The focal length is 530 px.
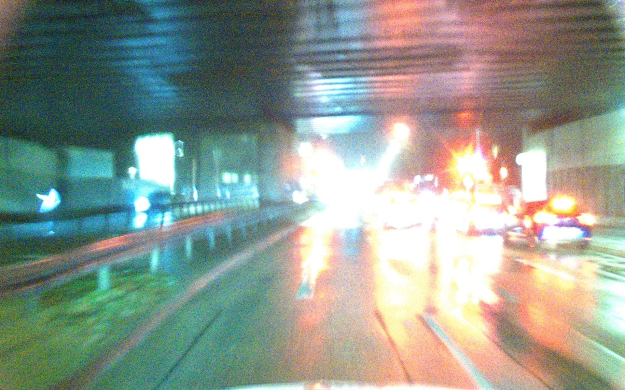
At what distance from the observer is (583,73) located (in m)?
16.1

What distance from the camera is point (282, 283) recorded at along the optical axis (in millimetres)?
9021

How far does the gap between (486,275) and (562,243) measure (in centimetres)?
531

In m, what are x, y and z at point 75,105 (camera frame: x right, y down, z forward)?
(-10.30, -3.49, 22.35)

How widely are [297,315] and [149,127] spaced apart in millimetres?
26663

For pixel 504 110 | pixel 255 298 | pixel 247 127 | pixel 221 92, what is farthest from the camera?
pixel 247 127

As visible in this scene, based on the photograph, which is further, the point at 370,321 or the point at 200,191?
the point at 200,191

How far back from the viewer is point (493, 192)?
50476 millimetres

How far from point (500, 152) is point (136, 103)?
43.5 meters

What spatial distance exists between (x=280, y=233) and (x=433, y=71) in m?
7.32

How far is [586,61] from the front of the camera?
14930 millimetres

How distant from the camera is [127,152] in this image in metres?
78.9

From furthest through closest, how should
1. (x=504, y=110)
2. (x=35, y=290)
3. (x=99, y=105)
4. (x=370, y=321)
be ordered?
1. (x=504, y=110)
2. (x=99, y=105)
3. (x=370, y=321)
4. (x=35, y=290)

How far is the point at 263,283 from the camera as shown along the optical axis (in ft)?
29.8

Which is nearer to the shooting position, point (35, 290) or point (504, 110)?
point (35, 290)

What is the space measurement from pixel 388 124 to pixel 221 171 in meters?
45.8

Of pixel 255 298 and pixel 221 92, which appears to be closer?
pixel 255 298

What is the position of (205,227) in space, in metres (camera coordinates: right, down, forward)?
(-2.26, 0.69, 10.62)

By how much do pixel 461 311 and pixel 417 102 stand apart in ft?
52.2

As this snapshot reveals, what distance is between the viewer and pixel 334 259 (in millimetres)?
12488

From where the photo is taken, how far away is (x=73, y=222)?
17.2m

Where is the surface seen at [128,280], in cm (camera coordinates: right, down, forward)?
(-297, 133, 826)

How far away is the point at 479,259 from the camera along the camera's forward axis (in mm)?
12866
